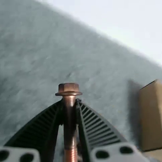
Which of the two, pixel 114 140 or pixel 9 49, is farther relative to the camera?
pixel 9 49

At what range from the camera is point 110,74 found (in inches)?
13.84

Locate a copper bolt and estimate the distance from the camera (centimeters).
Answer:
(68, 93), 11.1 centimeters

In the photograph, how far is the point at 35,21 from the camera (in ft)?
1.081

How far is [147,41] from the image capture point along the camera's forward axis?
1.489ft

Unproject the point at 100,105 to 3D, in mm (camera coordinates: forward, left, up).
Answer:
(282, -36, -45)

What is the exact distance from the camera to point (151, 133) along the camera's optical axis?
10.59 inches

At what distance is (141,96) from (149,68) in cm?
16.4

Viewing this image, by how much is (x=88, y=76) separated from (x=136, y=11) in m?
0.219

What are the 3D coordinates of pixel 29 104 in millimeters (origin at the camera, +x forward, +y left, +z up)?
(216, 74, -33)

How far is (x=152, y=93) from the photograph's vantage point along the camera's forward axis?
12.49 inches

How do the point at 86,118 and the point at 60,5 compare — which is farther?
the point at 60,5

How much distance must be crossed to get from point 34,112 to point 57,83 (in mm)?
67

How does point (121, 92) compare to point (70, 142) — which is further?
point (121, 92)

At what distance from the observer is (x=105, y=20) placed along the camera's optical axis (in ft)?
1.333

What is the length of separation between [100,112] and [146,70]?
25.3 centimetres

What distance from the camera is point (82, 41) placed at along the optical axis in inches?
14.76

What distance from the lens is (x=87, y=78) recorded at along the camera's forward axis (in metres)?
0.306
